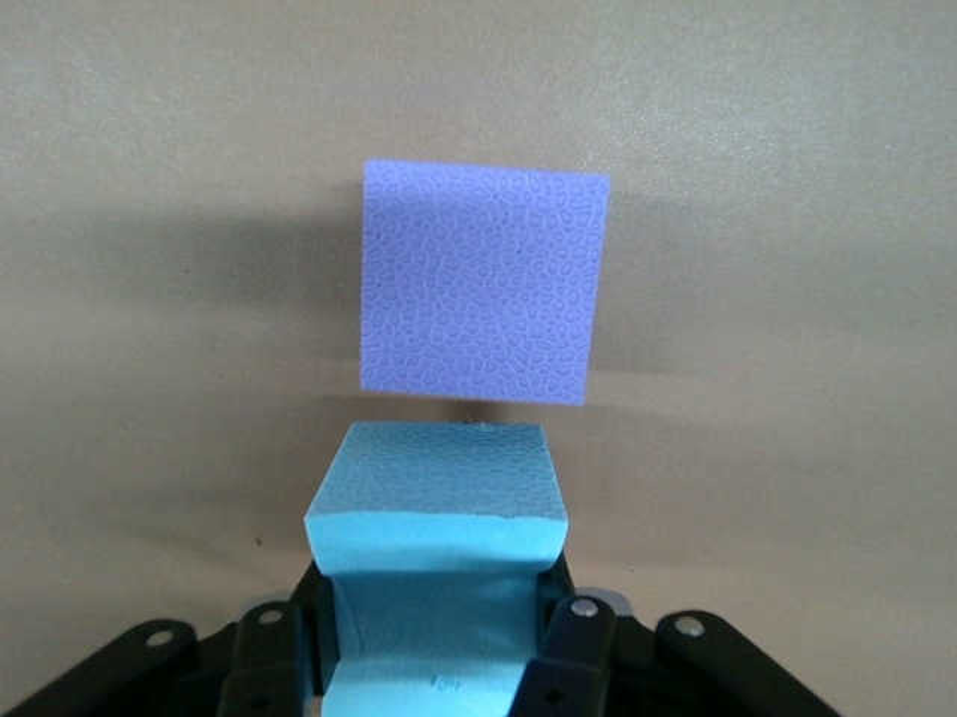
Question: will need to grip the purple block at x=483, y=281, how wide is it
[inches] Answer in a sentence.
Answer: A gripper closing on the purple block at x=483, y=281 needs an opening of about 2.2 in.

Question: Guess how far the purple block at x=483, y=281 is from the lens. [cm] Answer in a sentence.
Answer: Along the camera's viewing axis, the purple block at x=483, y=281 is 13.7 cm out.

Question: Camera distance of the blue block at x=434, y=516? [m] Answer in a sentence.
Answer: The estimated depth of the blue block at x=434, y=516 from the camera is 0.129 m.

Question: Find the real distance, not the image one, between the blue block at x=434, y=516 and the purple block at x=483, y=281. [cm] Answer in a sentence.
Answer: The Euclidean distance from the blue block at x=434, y=516 to the purple block at x=483, y=281 measures 5.5 cm.

